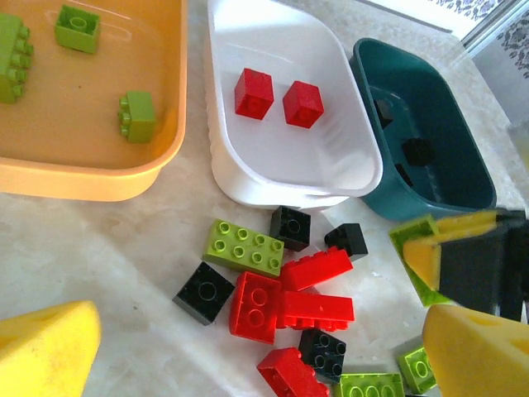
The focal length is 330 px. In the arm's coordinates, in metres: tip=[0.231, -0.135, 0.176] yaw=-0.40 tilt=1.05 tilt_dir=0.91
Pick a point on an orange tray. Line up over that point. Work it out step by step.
Orange tray: at (64, 150)
Going straight down, the gripper lands at: (160, 361)
Gap right in the image: about -0.100 m
Gap up in the image: about 0.146 m
Image right, in the arm's axes = (cos(yaw), sin(yaw)) = (cos(-0.40), sin(-0.40)) = (0.921, -0.389)
Image up, in the arm's axes = (-sin(yaw), cos(yaw)) = (0.389, 0.921)
Move = gap right * image right + gap up * image up = -0.100 * (0.921, -0.389) + 0.146 * (0.389, 0.921) = (-0.035, 0.173) m
Target = tip + move = (0.231, -0.135) + (-0.035, 0.173) = (0.196, 0.038) m
Length of the move = sqrt((-0.035)^2 + 0.173^2) = 0.177 m
Lined up to begin with (within 0.02 m)? 0.177 >= 0.02, so no
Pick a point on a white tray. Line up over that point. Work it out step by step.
White tray: at (270, 163)
Going straight down, the gripper lands at: (160, 361)
Gap right in the image: about 0.081 m
Gap up in the image: about 0.189 m
Image right, in the arm's axes = (cos(yaw), sin(yaw)) = (cos(-0.40), sin(-0.40)) = (0.921, -0.389)
Image up, in the arm's axes = (-sin(yaw), cos(yaw)) = (0.389, 0.921)
Move = gap right * image right + gap up * image up = 0.081 * (0.921, -0.389) + 0.189 * (0.389, 0.921) = (0.148, 0.143) m
Target = tip + move = (0.231, -0.135) + (0.148, 0.143) = (0.379, 0.008) m
Length of the move = sqrt(0.148^2 + 0.143^2) = 0.206 m
Lined up to begin with (within 0.02 m)? 0.206 >= 0.02, so no
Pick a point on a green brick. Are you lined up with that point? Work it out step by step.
Green brick: at (234, 247)
Going straight down, the gripper lands at: (160, 361)
Gap right in the image: about 0.040 m
Gap up in the image: about 0.082 m
Image right, in the arm's axes = (cos(yaw), sin(yaw)) = (cos(-0.40), sin(-0.40)) = (0.921, -0.389)
Image up, in the arm's axes = (-sin(yaw), cos(yaw)) = (0.389, 0.921)
Move = gap right * image right + gap up * image up = 0.040 * (0.921, -0.389) + 0.082 * (0.389, 0.921) = (0.069, 0.060) m
Target = tip + move = (0.231, -0.135) + (0.069, 0.060) = (0.300, -0.075) m
Length of the move = sqrt(0.069^2 + 0.060^2) = 0.091 m
Lined up (within 0.02 m)? 0.091 >= 0.02, so no
